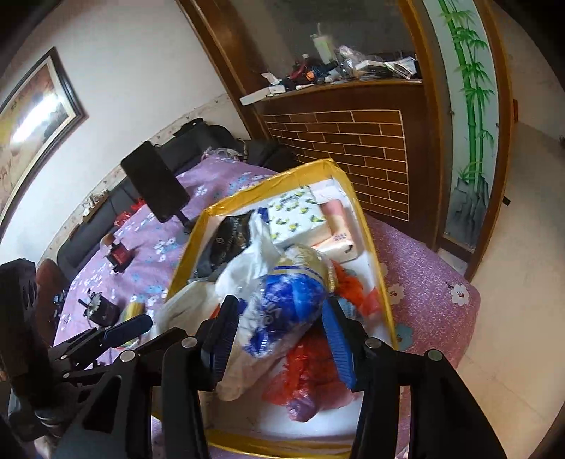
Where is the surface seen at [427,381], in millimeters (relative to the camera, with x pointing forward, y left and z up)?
(50, -51, -48)

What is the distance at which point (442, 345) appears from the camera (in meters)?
0.123

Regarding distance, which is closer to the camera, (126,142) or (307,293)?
(307,293)

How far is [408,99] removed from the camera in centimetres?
49.0

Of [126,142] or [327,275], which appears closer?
[327,275]

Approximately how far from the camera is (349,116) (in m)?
0.719

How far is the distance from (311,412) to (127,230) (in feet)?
2.527

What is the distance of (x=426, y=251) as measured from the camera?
0.607ft

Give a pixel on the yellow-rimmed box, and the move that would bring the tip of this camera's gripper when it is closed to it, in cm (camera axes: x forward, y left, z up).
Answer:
[374, 258], offset (1.8, -6.9, 2.6)

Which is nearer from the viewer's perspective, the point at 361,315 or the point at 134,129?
the point at 361,315

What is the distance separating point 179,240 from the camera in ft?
1.345

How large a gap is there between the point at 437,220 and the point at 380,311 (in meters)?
0.856

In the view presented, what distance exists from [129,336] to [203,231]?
20.6 cm

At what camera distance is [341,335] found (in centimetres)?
8.4

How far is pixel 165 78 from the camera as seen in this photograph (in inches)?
47.89

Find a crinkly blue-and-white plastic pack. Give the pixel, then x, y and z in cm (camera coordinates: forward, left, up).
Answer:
(283, 304), at (13.8, -0.3, -3.9)

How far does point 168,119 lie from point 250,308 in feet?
6.213

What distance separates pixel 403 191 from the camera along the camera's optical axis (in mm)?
790

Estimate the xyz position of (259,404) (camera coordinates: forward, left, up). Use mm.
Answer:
(144, 17, -133)
